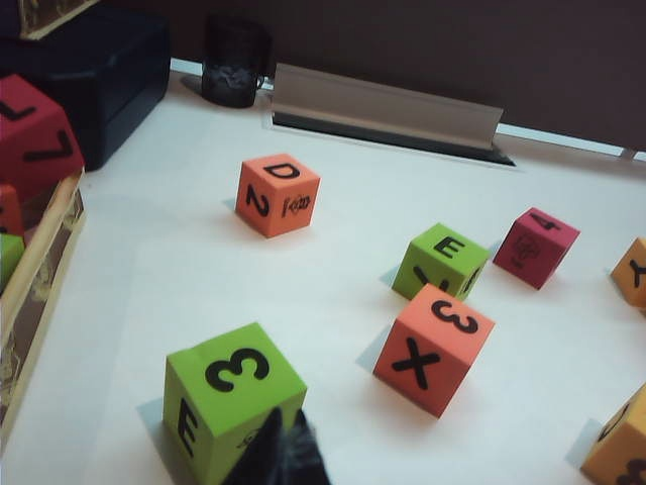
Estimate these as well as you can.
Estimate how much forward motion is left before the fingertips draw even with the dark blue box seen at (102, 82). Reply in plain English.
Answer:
For the fingertips to be even with the dark blue box seen at (102, 82), the arm must advance 0.340 metres.
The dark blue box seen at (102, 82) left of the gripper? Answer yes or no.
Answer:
yes
